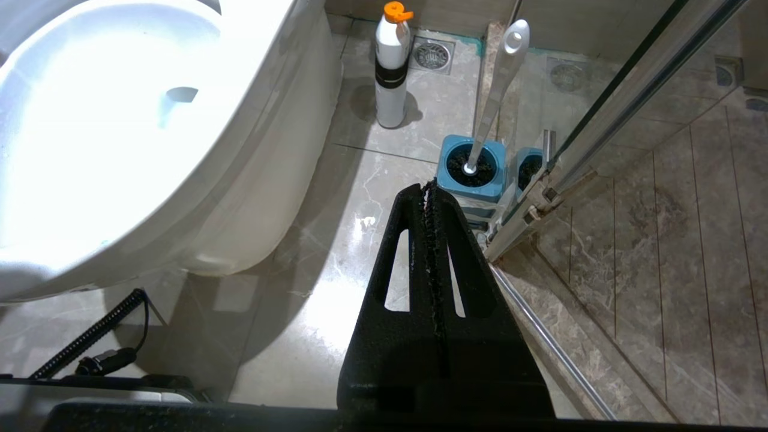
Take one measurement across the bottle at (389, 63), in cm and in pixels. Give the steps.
Actual size ≈ 5.6 cm
Edges: (375, 63), (407, 65)
Size in pixels = √((407 - 375)² + (65 - 63)²) = 32 px
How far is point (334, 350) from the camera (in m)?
0.661
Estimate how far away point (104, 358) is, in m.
0.508
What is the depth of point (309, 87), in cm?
66.1
